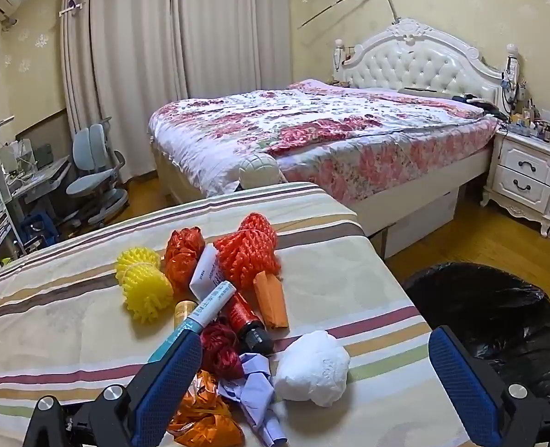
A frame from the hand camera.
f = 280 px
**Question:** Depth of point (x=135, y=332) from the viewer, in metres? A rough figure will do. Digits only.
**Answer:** 0.2

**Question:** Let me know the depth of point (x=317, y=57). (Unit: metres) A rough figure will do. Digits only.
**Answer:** 2.9

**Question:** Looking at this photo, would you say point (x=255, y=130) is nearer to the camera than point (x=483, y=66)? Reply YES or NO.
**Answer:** YES

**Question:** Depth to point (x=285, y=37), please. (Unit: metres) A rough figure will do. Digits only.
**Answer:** 2.8

